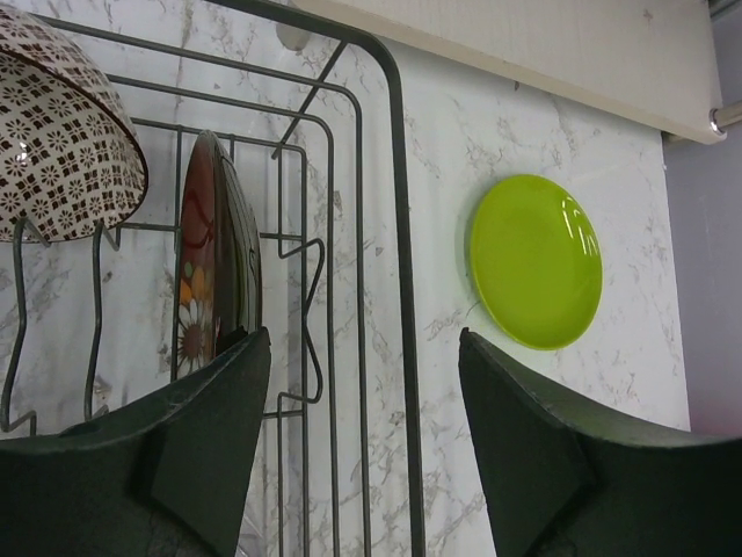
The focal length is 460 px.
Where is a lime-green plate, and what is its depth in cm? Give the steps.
Location: (537, 266)
Endpoints: (536, 176), (536, 348)
Size in the image = 348 - 176 = 172 px
Actual size ≈ 14.9 cm
Distance = focal length * actual size / size in the image = 460 * 14.9 / 172 = 39.8 cm
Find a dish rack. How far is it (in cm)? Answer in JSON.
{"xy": [292, 244], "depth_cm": 30.9}
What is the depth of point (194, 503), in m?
0.09
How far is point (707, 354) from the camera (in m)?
0.51
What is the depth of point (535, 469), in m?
0.08
